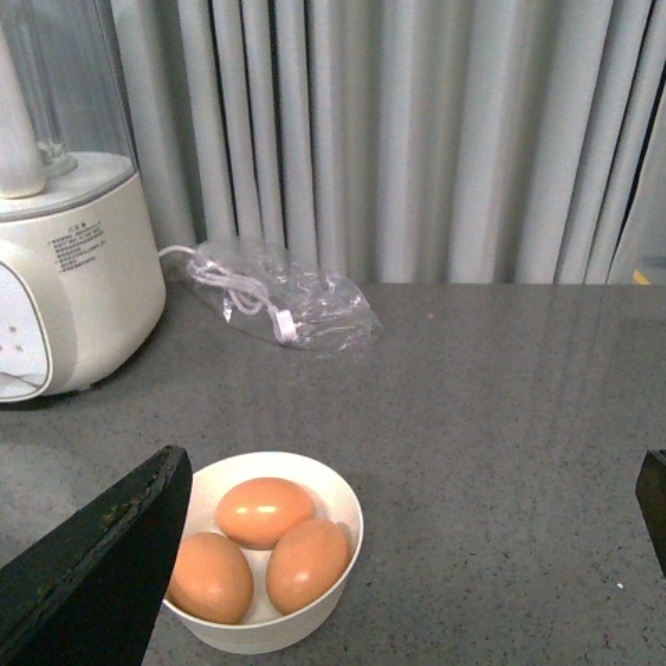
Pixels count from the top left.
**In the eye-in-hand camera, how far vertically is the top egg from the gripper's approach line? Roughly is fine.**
Down 18cm

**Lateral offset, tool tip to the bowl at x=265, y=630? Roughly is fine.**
Left 5cm

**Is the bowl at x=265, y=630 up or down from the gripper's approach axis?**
Down

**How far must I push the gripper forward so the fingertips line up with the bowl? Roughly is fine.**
8cm

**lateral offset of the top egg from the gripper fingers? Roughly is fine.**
Left 7cm

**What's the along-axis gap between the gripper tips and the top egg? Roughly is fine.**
15cm

